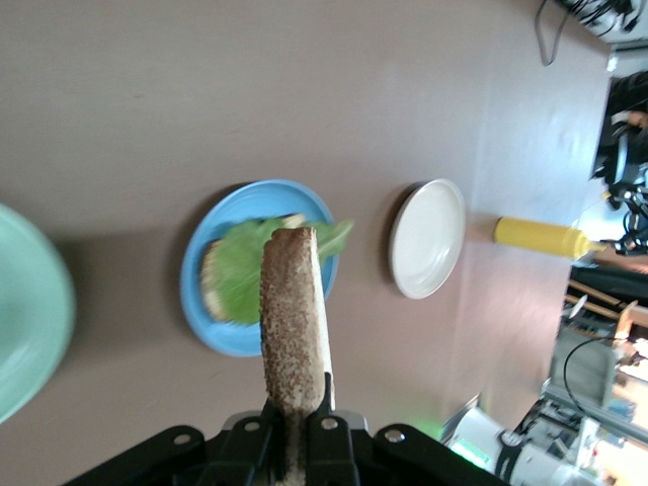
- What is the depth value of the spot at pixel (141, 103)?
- Roughly 338 mm.
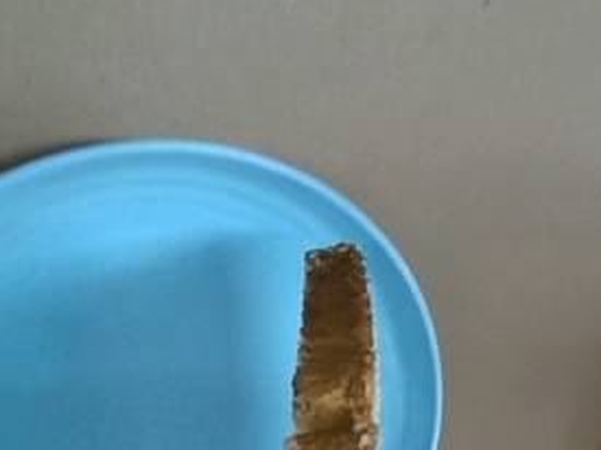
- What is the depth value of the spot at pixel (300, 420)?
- Roughly 126 mm.
